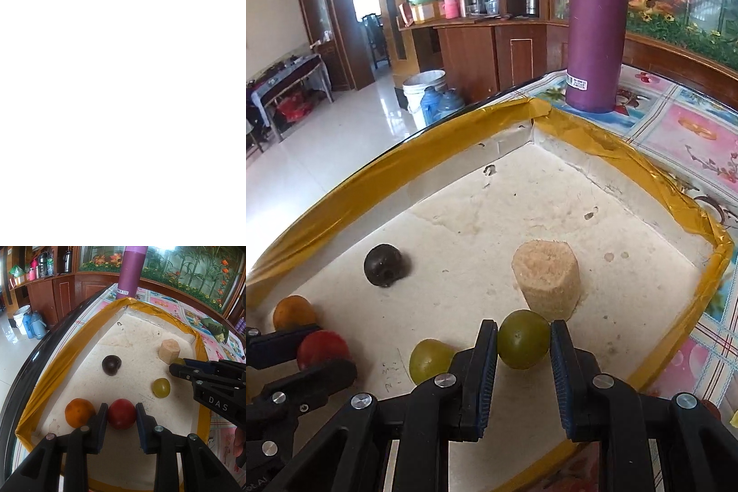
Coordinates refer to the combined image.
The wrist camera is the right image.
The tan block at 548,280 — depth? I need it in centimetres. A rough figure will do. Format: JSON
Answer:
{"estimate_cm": 12}
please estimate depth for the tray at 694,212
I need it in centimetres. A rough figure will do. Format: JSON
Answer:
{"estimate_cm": 13}
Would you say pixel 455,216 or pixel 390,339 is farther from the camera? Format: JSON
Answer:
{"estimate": "pixel 455,216"}
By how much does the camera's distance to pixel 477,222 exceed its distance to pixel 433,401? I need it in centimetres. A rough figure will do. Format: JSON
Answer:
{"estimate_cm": 12}
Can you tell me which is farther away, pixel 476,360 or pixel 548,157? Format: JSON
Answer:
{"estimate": "pixel 548,157"}
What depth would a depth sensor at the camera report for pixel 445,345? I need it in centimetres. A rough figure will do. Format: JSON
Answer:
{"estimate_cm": 12}
